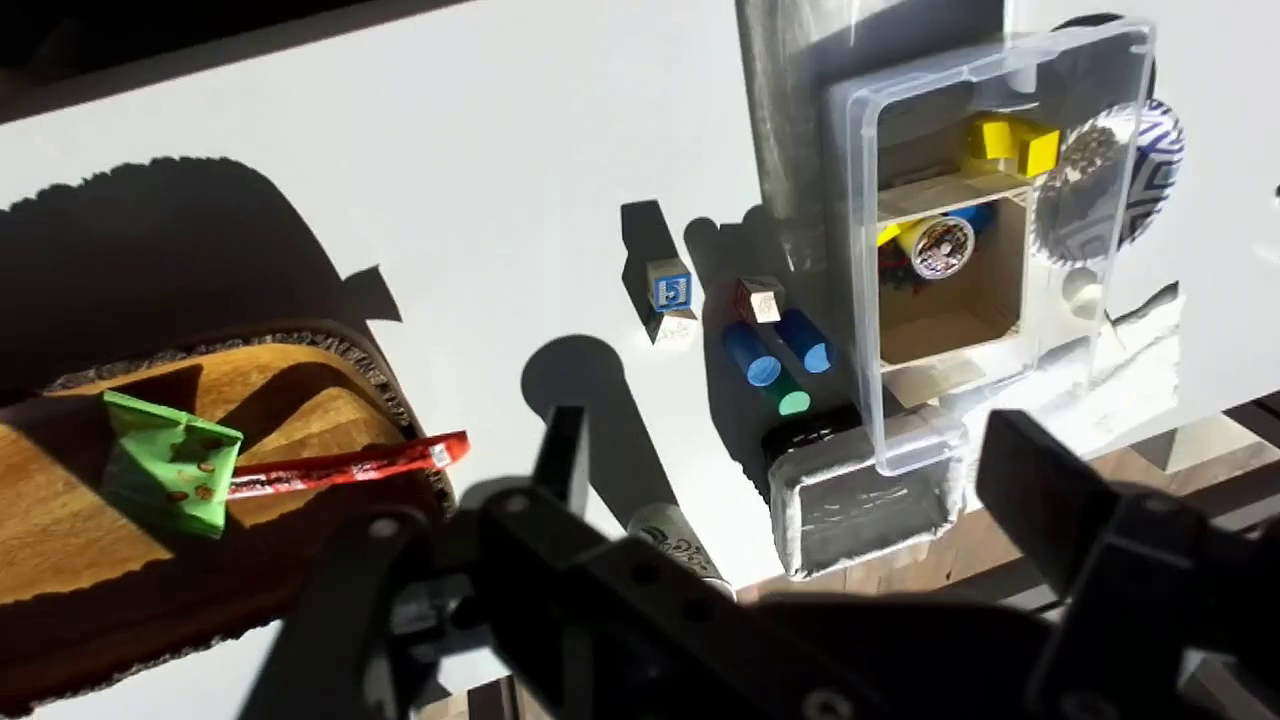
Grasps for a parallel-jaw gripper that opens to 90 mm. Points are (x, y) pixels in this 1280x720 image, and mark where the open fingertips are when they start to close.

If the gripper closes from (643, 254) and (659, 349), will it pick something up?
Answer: Yes

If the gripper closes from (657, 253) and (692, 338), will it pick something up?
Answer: Yes

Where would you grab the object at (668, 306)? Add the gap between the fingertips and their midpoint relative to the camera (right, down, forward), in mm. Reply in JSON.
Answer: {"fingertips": [[636, 307], [699, 296]], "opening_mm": 53, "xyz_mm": [19, -49, 595]}

